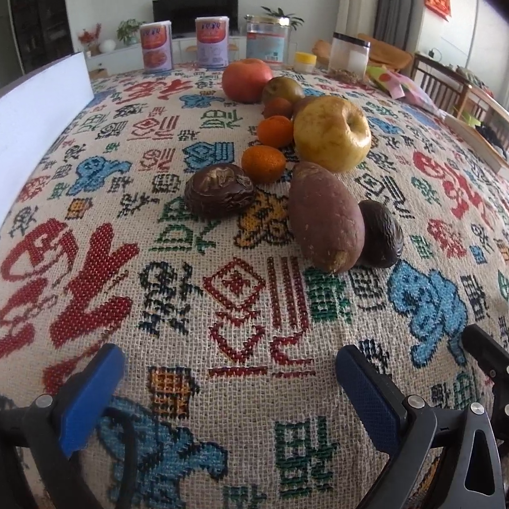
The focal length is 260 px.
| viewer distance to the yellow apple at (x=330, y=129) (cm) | 14.3 |
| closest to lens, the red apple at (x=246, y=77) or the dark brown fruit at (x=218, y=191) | dark brown fruit |
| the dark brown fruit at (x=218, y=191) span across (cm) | 4.2 |
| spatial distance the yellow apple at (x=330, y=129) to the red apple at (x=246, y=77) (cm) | 16.3 |
